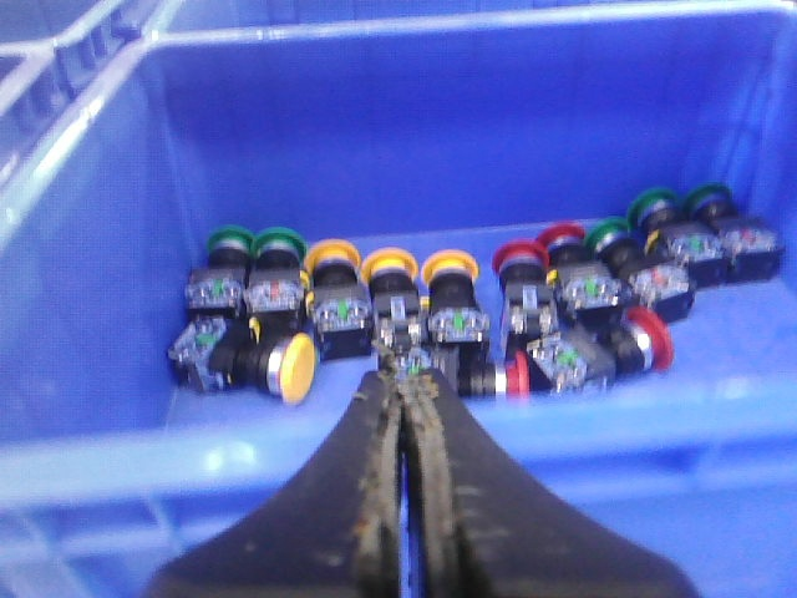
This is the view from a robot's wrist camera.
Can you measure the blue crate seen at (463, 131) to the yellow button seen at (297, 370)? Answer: My estimate is 20.2 centimeters.
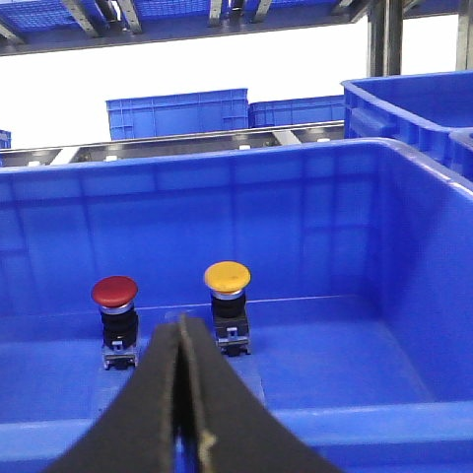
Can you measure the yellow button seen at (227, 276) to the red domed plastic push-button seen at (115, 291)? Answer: My estimate is 9.4 centimeters.
